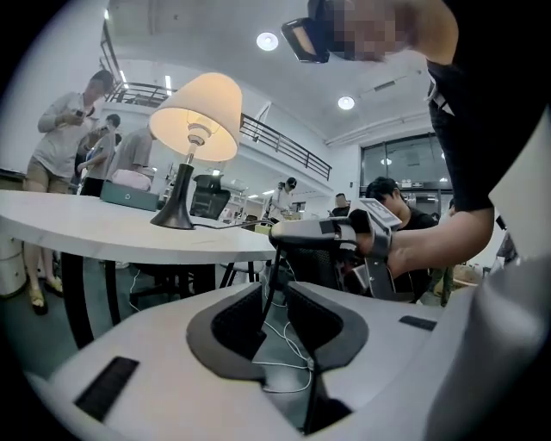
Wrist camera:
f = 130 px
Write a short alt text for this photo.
A fisheye view from a gripper shows a white table and several people in a bright, high-ceilinged room.
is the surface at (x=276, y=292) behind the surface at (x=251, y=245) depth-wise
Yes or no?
Yes
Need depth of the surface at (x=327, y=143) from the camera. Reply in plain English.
By my estimate, the surface at (x=327, y=143) is 4.80 metres from the camera.
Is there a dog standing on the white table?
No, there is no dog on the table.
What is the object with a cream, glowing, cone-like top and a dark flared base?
It is a table lamp.
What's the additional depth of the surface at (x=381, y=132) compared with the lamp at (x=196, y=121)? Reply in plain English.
Taking the lamp at (x=196, y=121) as the reference, the surface at (x=381, y=132) is farther away by 2.97 metres.
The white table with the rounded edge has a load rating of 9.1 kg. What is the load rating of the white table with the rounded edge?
Its load rating is 9.1 kg.
